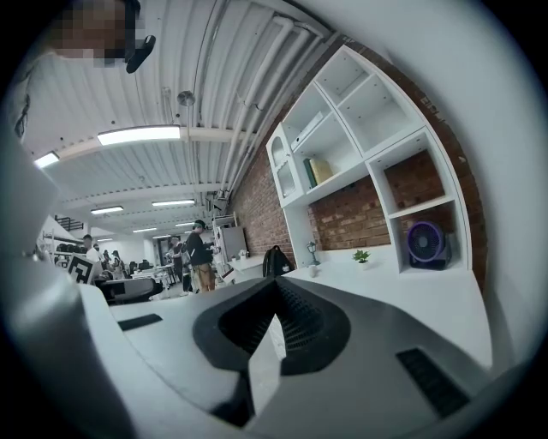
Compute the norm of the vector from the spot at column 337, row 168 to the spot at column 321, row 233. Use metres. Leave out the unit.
0.59

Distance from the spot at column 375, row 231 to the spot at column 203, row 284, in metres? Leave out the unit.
2.66

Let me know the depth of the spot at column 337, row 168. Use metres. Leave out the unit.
0.86

